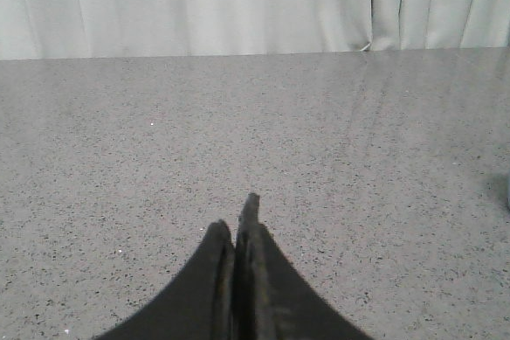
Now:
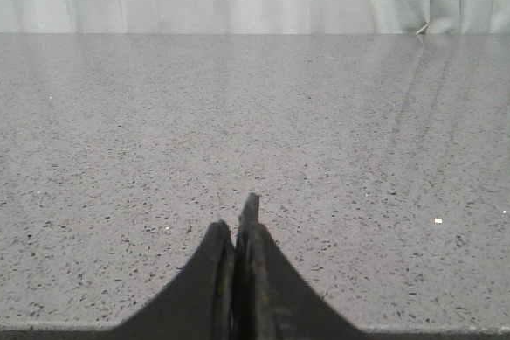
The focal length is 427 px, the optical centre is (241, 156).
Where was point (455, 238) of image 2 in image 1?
[362, 292]
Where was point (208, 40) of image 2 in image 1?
[170, 64]
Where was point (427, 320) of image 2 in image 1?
out of view
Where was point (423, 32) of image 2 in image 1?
[367, 50]
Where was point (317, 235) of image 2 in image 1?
hidden
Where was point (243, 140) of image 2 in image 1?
[203, 195]
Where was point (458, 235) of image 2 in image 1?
[364, 289]
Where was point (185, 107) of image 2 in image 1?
[152, 156]
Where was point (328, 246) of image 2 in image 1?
hidden
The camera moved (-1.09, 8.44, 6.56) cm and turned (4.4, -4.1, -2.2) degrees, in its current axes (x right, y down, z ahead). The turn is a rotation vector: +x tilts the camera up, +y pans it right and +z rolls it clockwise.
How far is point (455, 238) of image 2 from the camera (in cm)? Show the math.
In image 1: (362, 292)
Lens distortion: small
Corrected for the turn = (362, 292) rotated by (-4.4, 4.1, 2.2) degrees = (394, 338)
Parallax in y = 338 − 238 = 100 px
Pixels from centre = 338 − 156 = 182 px
Depth = (focal length × move down − pixels from centre × move ahead) / parallax = (427 × 8.44 − 182 × 6.56) / 100 = (3603.88 − 1193.92) / 100 = 2409.96 / 100 = 24.1 cm
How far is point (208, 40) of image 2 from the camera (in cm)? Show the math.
In image 1: (170, 64)
Lens distortion: small
Corrected for the turn = (170, 64) rotated by (-4.4, 4.1, 2.2) degrees = (205, 96)
Parallax in y = 96 − 40 = 56 px
Pixels from centre = 96 − 156 = -60 px
Depth = (focal length × move down − pixels from centre × move ahead) / parallax = (427 × 8.44 − (-60) × 6.56) / 56 = (3603.88 − (-393.6)) / 56 = 3997.48 / 56 = 71.4 cm
